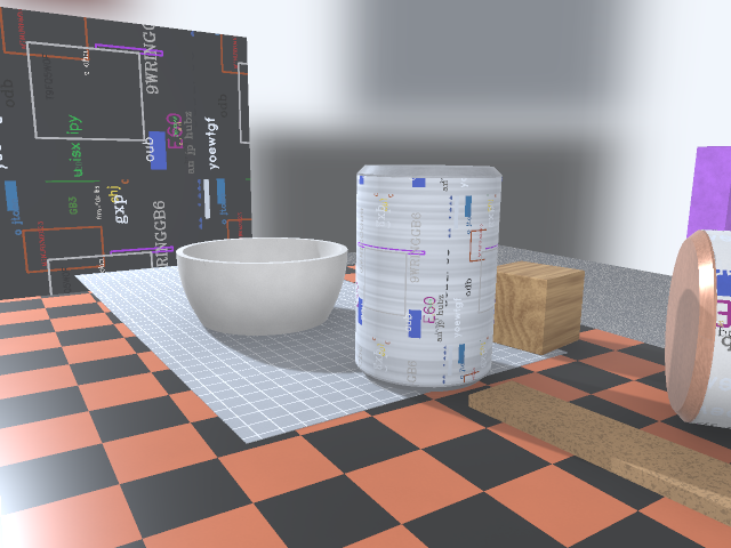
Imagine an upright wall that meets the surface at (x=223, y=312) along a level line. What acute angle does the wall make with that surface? 21 deg
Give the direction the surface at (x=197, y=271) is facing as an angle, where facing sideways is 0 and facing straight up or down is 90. 5 deg
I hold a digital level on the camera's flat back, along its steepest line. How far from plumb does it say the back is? 11 deg
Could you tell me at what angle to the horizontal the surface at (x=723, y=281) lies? 51 deg
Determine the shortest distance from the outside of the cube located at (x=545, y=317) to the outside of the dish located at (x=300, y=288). 9.3 cm
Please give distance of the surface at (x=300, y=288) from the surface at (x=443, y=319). 11.9 cm
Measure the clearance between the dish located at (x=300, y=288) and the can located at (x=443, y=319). 4.9 cm
